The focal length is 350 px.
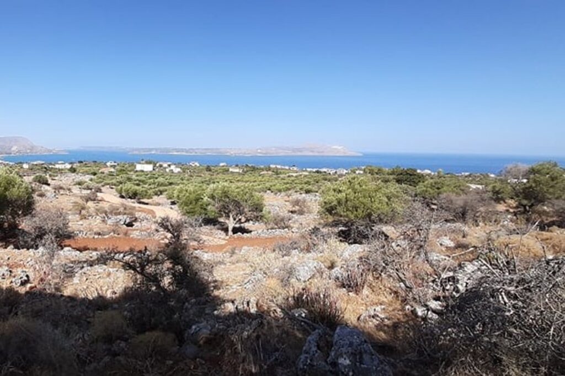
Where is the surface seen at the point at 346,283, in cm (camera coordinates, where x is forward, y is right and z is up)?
(775, 144, -213)

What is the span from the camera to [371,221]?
16156mm

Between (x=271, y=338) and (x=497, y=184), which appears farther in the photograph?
(x=497, y=184)

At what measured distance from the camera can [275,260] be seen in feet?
37.9

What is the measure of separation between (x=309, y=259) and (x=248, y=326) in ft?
19.6

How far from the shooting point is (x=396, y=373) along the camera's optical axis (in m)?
3.82

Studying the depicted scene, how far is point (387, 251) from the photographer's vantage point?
23.6 ft

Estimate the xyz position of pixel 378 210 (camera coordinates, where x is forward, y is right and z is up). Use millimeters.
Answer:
(15766, 4364, -1044)

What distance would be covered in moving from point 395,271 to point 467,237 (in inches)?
388

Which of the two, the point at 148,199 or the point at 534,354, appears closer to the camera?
the point at 534,354

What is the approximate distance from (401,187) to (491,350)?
97.6ft

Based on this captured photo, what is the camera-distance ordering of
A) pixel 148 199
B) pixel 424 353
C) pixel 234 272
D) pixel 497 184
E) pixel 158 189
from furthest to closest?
pixel 158 189 > pixel 148 199 > pixel 497 184 > pixel 234 272 > pixel 424 353

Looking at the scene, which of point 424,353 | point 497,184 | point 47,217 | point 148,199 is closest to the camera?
point 424,353

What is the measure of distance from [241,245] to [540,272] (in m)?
15.2

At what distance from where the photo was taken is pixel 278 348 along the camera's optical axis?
4297mm

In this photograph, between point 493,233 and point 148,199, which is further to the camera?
point 148,199

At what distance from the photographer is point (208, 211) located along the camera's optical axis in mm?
22266

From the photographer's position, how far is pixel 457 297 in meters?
4.38

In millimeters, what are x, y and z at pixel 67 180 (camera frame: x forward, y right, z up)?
(51000, -31774, 1180)

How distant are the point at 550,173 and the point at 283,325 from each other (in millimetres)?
25984

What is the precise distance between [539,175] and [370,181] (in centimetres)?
1476

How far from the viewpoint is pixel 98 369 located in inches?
161

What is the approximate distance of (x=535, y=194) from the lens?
23.6 metres
